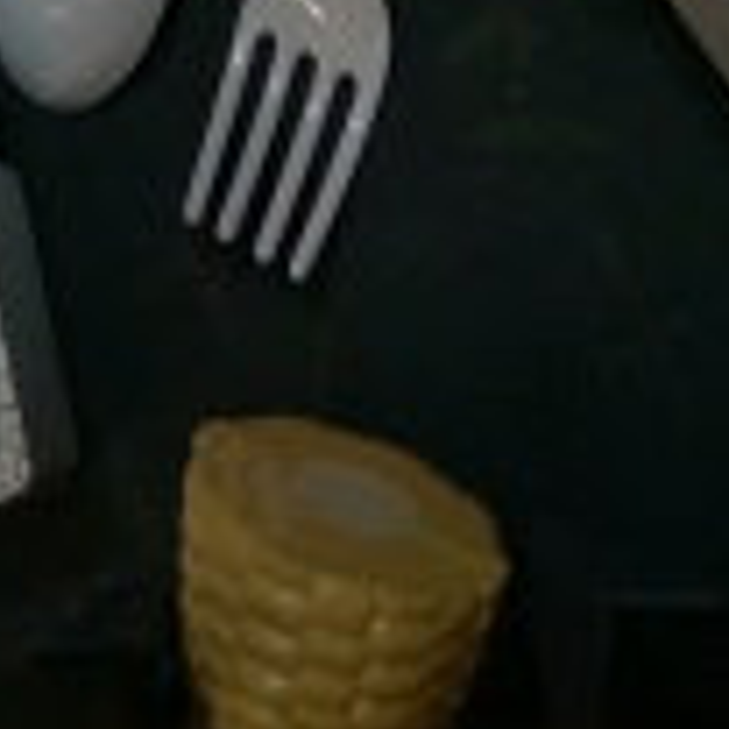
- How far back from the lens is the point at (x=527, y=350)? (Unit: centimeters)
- roughly 14.8 cm
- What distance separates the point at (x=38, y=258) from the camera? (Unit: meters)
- roughly 0.154 m
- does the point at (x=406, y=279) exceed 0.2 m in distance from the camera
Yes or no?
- no
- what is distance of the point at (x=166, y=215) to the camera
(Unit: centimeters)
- roughly 15.3 cm
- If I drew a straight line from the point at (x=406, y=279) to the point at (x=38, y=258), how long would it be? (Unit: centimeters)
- roughly 5.1 cm
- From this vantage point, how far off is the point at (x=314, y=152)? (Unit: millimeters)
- roughly 150 mm
